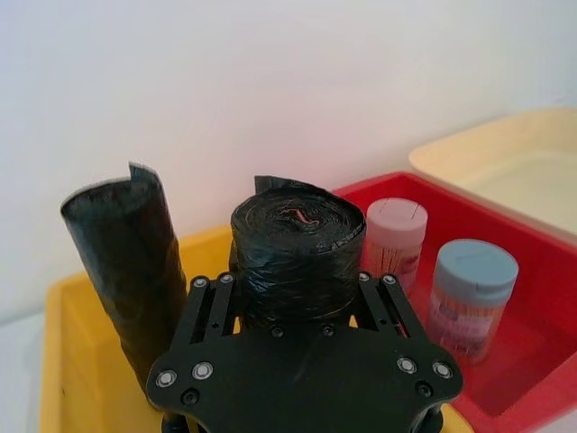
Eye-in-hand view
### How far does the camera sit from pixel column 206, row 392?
94mm

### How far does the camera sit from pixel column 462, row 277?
228mm

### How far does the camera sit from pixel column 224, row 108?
352mm

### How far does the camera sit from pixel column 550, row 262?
275mm

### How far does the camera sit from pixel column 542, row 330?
284mm

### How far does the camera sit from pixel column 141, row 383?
231mm

